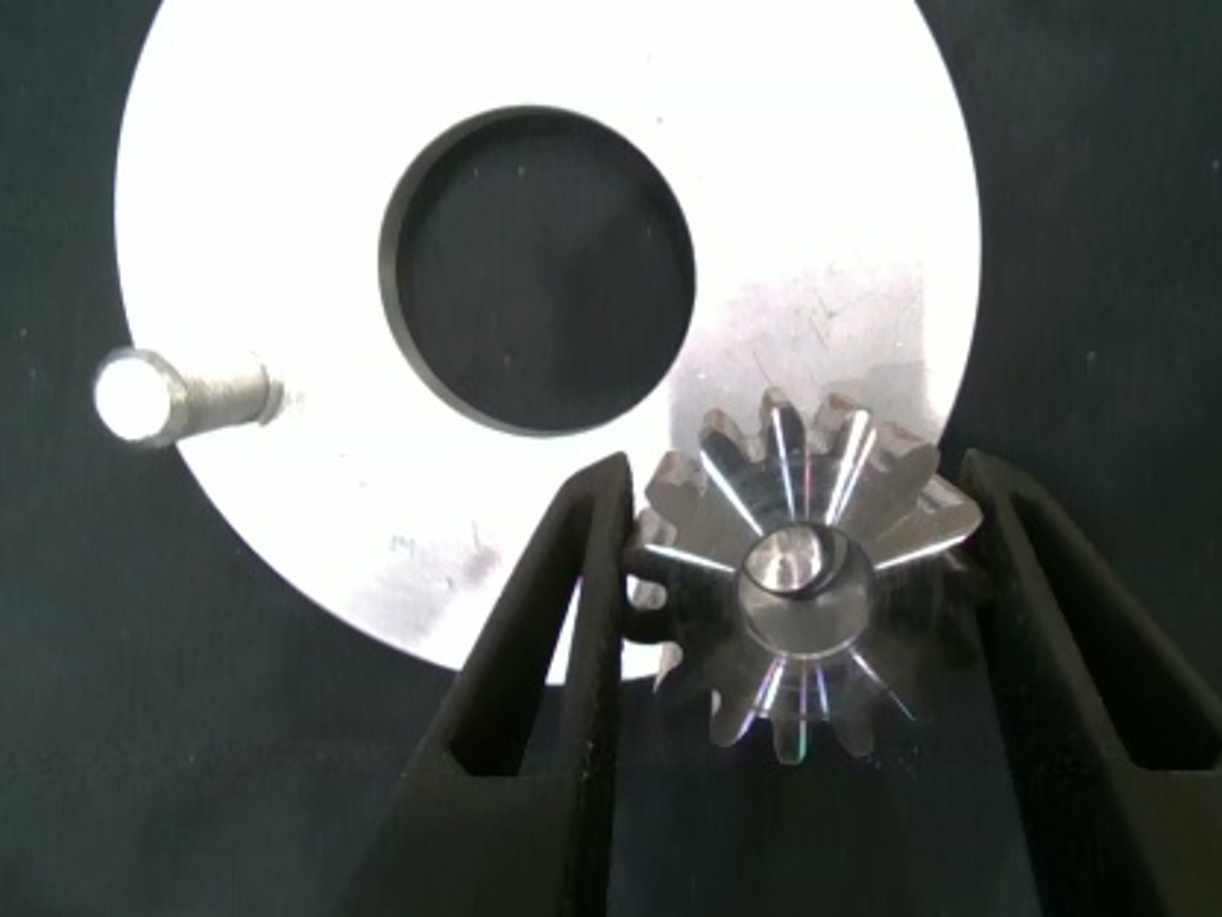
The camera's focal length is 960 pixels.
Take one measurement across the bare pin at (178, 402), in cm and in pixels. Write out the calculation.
True span ≈ 2.9 cm
Endpoints: (91, 391), (274, 416)
Apparent span = √((274 − 91)² + (416 − 391)²) = 185 px
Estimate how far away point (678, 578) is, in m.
0.107
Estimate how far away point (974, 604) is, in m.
0.109
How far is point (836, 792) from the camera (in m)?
0.173
